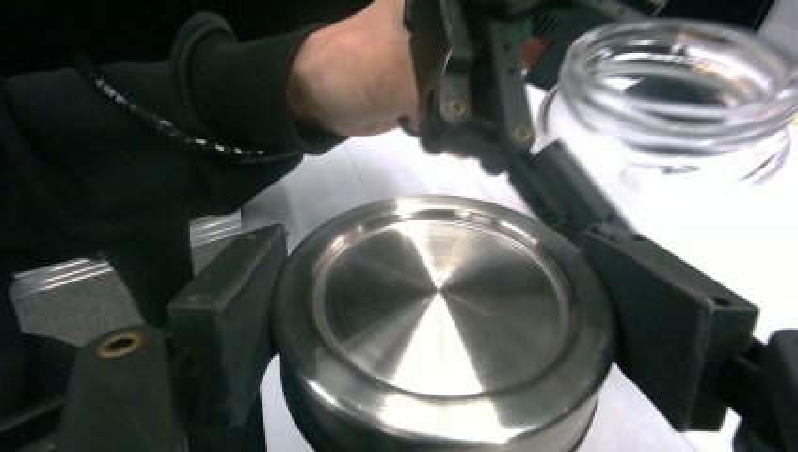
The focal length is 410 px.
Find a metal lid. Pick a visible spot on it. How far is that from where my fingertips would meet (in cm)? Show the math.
Where the fingertips would meet: at (430, 249), depth ~ 11.2 cm
Metal lid: at (445, 334), depth ~ 7.5 cm
Ahead = object depth - fingertip depth = 7.5 - 11.2 = -3.7 cm
Right of the fingertips ~ 0.0 cm
Down from the fingertips ~ 1.3 cm
Straight-line distance = sqrt(ahead**2 + right**2 + down**2) = sqrt((-3.7)**2 + 0.0**2 + 1.3**2) = 3.9 cm
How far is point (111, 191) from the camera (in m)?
0.259
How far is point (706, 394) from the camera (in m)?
0.065
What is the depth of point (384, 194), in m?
0.355
